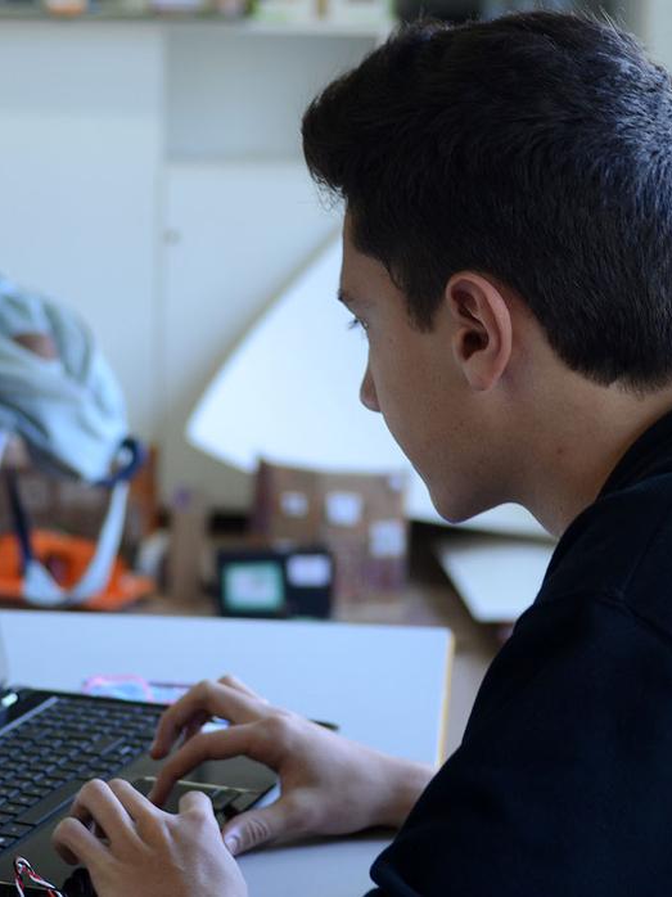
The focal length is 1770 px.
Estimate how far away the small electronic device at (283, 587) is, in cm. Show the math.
Edges: (216, 579), (335, 579)
Actual span ~ 26.3 cm
Span in pixels = 335 - 216 = 119 px
Distance = focal length * actual span / span in pixels = 1770 * 26.3 / 119 = 391.2 cm
